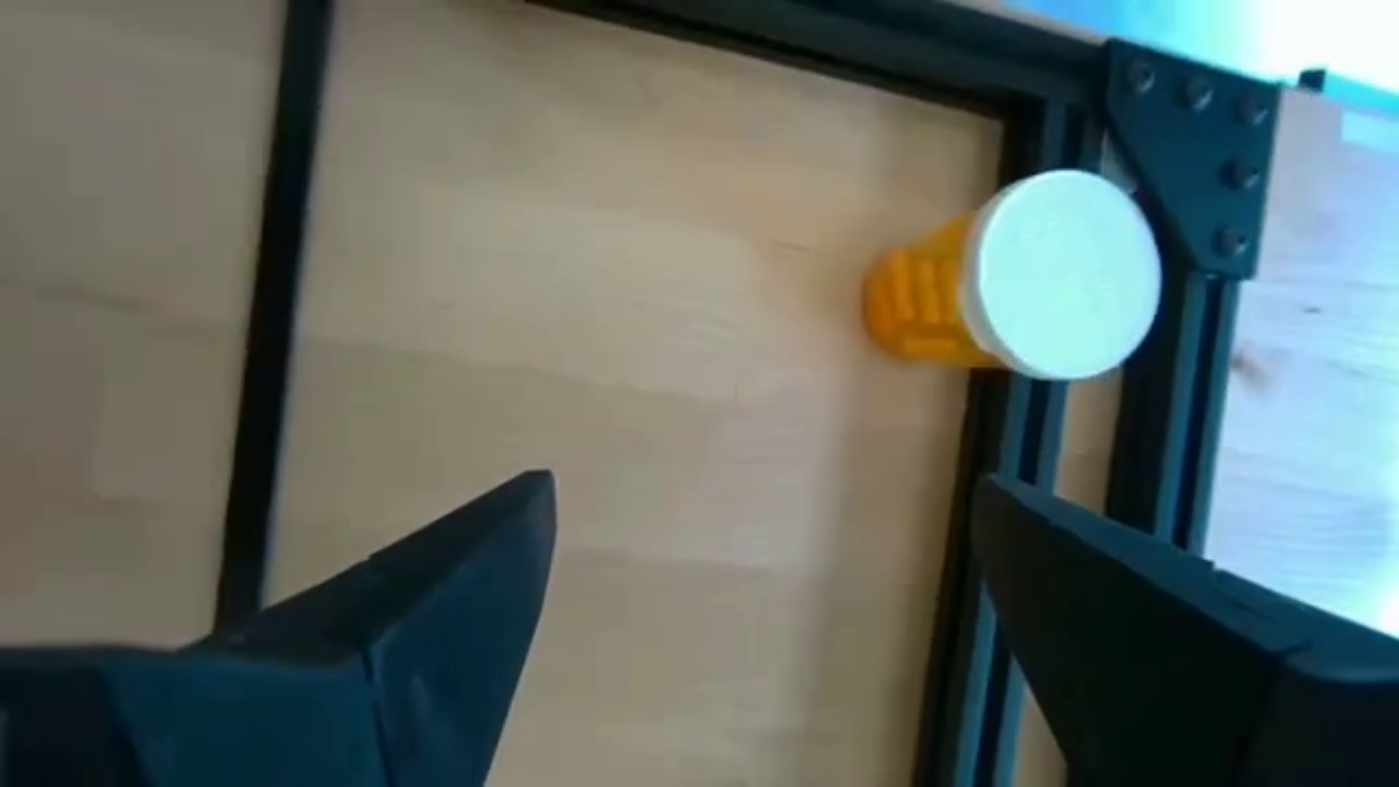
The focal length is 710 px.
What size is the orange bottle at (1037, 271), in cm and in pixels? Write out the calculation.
Real size ≈ 7.2 cm
Edges: (885, 251), (1160, 288)
Apparent size = √((1160 − 885)² + (288 − 251)²) = 277 px
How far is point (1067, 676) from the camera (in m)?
0.084
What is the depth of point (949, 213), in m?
0.216
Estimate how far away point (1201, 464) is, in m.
0.211
